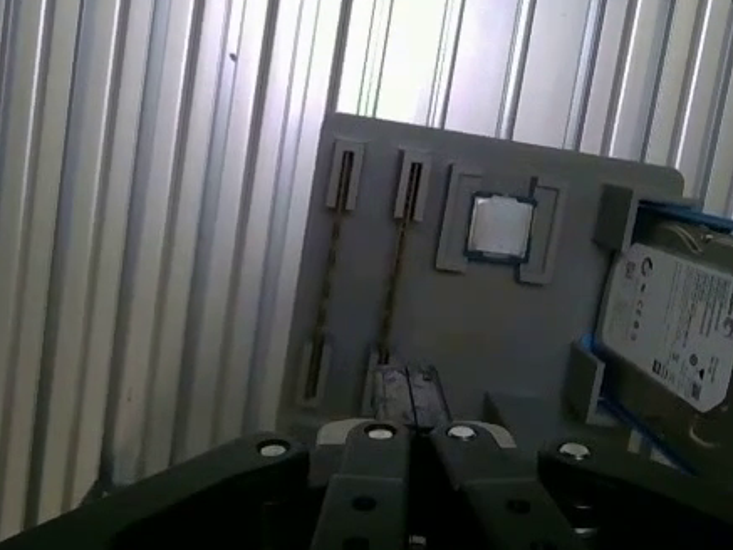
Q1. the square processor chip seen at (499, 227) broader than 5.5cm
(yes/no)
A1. no

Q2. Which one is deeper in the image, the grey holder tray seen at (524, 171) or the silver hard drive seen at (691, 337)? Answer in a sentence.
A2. Of the silver hard drive seen at (691, 337) and the grey holder tray seen at (524, 171), the one with the larger depth is the grey holder tray.

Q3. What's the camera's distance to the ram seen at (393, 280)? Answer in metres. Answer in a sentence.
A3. The ram seen at (393, 280) has a depth from the camera of 0.366m.

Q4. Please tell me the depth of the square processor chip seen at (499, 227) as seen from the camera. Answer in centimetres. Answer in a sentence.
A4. The camera sees the square processor chip seen at (499, 227) at a depth of 35.8cm.

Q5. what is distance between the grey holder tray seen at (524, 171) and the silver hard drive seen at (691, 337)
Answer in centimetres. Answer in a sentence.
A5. The 3D distance between the grey holder tray seen at (524, 171) and the silver hard drive seen at (691, 337) comes to 12.1cm.

